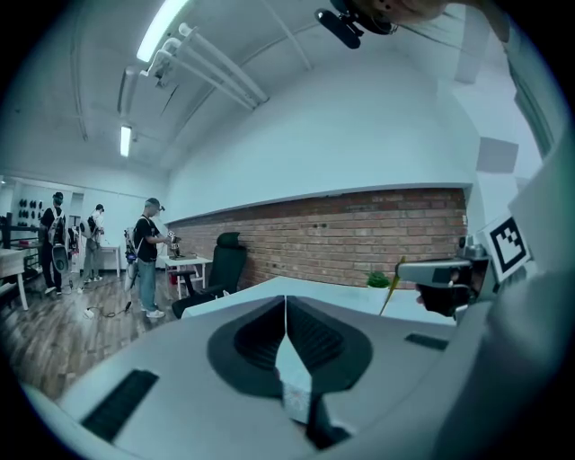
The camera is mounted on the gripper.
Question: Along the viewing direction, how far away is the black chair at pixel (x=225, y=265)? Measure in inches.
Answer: 50.1

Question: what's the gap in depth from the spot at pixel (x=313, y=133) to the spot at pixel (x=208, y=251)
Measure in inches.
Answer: 33.2

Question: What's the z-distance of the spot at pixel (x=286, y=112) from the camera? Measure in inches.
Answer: 45.2

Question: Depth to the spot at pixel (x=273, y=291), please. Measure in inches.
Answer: 32.0

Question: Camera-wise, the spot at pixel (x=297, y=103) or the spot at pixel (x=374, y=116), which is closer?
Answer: spot at pixel (x=374, y=116)

